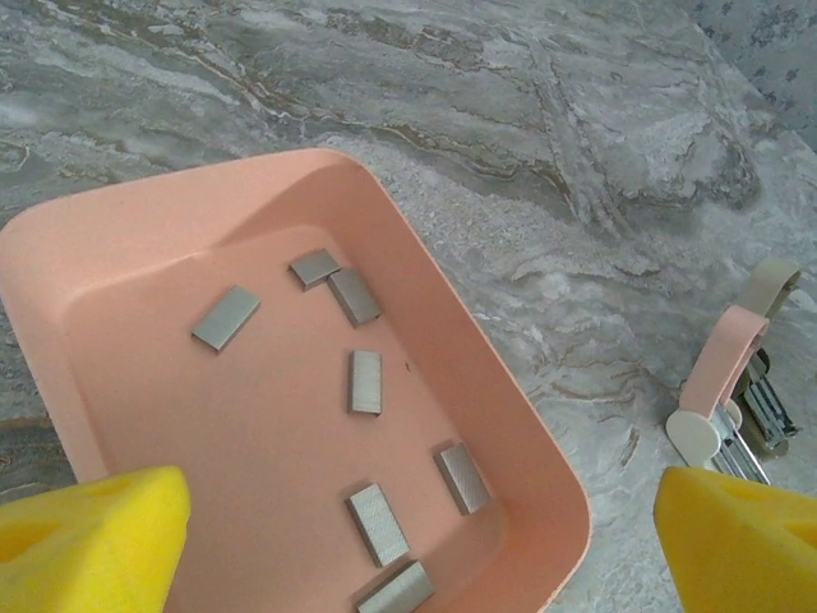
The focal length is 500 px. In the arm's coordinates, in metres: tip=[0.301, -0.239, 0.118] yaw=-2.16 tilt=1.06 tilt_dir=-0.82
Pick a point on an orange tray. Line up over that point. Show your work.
Orange tray: pixel (111, 271)
Going straight down, the gripper lands at: (314, 554)
Gap right in the picture ~ -0.087 m
Gap up in the picture ~ 0.089 m
Picture right, in the arm's axes = (cos(yaw), sin(yaw)) = (cos(-2.16), sin(-2.16)) = (-0.556, -0.831)
Picture up, in the arm's axes = (-sin(yaw), cos(yaw)) = (0.831, -0.556)
Move = gap right * picture right + gap up * picture up = -0.087 * (-0.556, -0.831) + 0.089 * (0.831, -0.556) = (0.122, 0.023) m
Target = tip + move = (0.301, -0.239) + (0.122, 0.023) = (0.423, -0.216) m
Length of the move = sqrt(0.122**2 + 0.023**2) = 0.124 m
Lined up before the move (within 0.02 m)? 0.124 >= 0.02, so no
